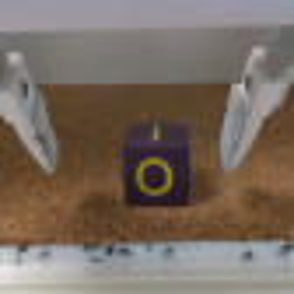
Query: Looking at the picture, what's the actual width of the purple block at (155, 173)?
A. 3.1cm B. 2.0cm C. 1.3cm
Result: A. 3.1cm
